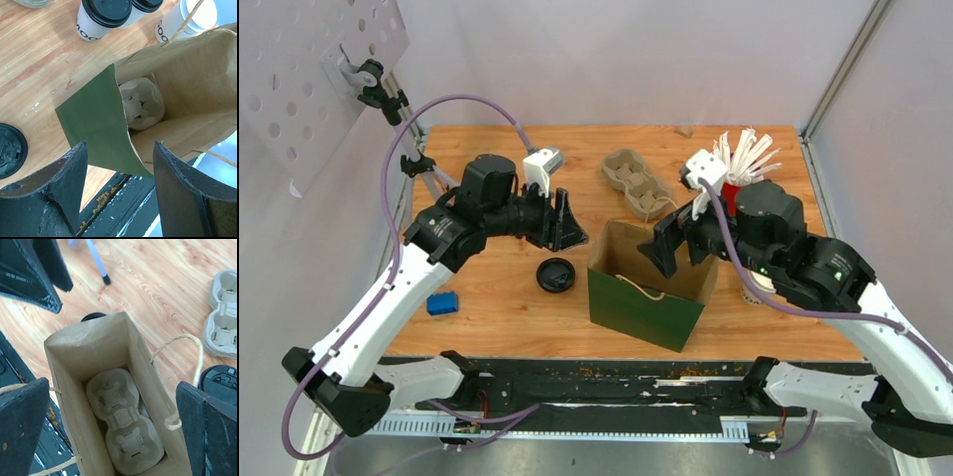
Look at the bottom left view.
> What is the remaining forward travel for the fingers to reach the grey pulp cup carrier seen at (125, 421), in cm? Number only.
9.6
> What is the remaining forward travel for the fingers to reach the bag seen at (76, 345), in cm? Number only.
11.0
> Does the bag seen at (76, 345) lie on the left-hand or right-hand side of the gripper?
left
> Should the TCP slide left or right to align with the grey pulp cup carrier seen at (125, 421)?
right
